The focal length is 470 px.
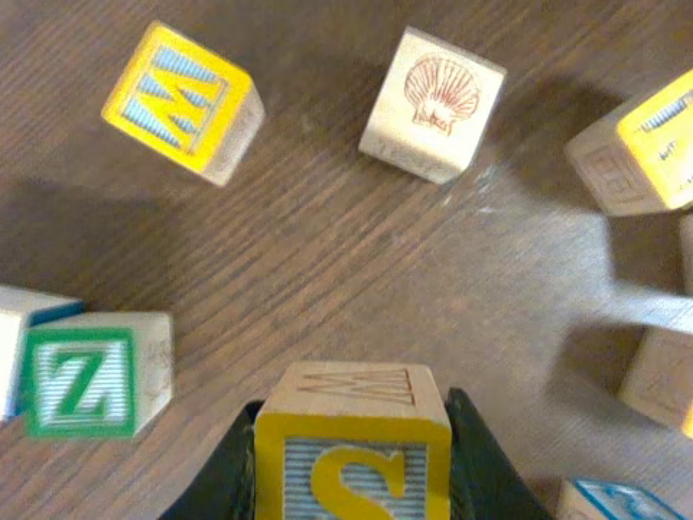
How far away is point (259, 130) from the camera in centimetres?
15.5

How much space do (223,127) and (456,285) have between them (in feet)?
0.293

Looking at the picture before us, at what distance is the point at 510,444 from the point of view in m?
0.160

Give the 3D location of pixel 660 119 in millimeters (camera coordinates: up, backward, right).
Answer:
(38, -127, 85)

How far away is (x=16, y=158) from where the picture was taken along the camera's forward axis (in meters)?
0.151

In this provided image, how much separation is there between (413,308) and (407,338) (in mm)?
10

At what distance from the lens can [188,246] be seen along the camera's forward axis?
0.507 feet

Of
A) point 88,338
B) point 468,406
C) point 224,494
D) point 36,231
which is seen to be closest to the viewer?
point 224,494

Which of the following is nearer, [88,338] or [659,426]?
[88,338]

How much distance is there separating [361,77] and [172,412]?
128 millimetres

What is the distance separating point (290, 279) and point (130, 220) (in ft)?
0.184

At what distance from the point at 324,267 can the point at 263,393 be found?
0.047 metres

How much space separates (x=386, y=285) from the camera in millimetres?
157

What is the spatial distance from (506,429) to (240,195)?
0.393 feet

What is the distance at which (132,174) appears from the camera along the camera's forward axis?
0.153m

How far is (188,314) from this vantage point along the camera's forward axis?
0.155 m

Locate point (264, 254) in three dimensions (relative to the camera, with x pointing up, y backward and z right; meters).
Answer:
(0.002, -0.156, -0.027)

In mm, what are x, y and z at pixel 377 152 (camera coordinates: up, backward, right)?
(34, -147, 10)

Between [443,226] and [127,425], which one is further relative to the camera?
[443,226]

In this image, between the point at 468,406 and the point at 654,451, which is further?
the point at 654,451

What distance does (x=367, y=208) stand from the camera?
0.157 metres

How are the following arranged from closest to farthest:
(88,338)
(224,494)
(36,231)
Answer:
(224,494) < (88,338) < (36,231)

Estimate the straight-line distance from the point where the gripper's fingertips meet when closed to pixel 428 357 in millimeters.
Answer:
70

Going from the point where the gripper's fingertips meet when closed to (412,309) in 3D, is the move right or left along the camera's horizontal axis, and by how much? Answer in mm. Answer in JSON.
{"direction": "right", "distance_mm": 23}

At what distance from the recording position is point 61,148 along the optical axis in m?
0.152

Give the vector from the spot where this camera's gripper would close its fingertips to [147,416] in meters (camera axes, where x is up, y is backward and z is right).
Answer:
(-0.010, -0.035, -0.054)

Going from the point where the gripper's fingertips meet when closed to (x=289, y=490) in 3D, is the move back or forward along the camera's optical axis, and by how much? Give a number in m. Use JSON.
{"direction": "back", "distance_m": 0.020}
